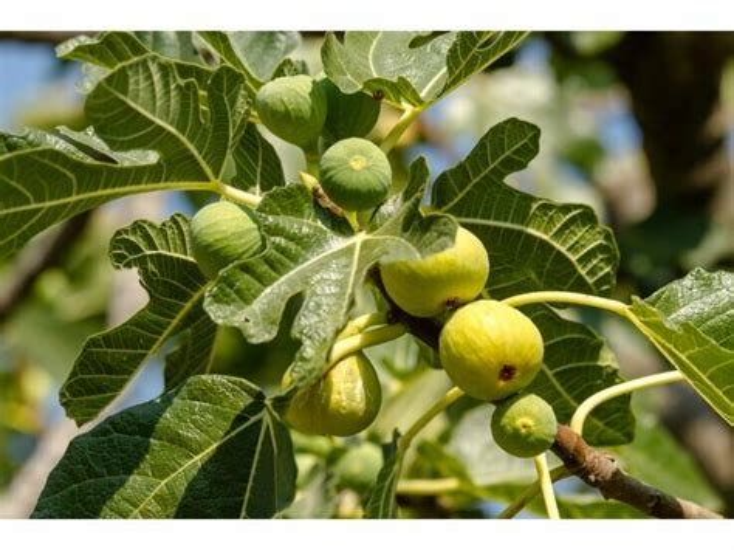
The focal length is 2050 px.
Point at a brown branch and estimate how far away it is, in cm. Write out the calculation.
Pixel: (621, 481)
Opposite edges: (555, 443), (720, 518)
Span in the image = sqrt((720 - 555)^2 + (518 - 443)^2) = 181 px
Physical span: about 8.4 cm
Depth = focal length * physical span / span in the image = 2050 * 8.4 / 181 = 95.1 cm
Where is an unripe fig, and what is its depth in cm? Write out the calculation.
Pixel: (439, 278)
Opposite edges: (391, 296), (488, 257)
Span in the image = sqrt((488 - 391)^2 + (296 - 257)^2) = 105 px
Physical span: about 4.6 cm
Depth = focal length * physical span / span in the image = 2050 * 4.6 / 105 = 89.8 cm
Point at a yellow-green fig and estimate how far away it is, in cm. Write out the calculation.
Pixel: (490, 349)
Opposite edges: (440, 335), (541, 364)
Span in the image = sqrt((541 - 440)^2 + (364 - 335)^2) = 105 px
Physical span: about 4.5 cm
Depth = focal length * physical span / span in the image = 2050 * 4.5 / 105 = 87.9 cm
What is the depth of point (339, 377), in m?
0.909
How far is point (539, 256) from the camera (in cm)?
101.7
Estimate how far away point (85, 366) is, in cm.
97.6
